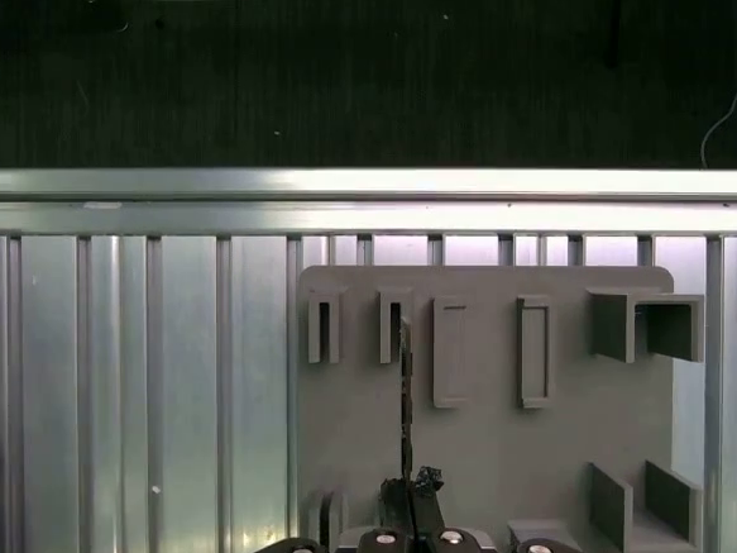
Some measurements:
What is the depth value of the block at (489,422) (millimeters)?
It's roughly 271mm from the lens.
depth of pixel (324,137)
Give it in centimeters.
107.7cm or so.
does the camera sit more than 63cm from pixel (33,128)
Yes
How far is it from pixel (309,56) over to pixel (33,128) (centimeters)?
About 61.6cm, straight-line.
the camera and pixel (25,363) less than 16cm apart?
No
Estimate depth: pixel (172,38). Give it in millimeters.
Approximately 1078mm.
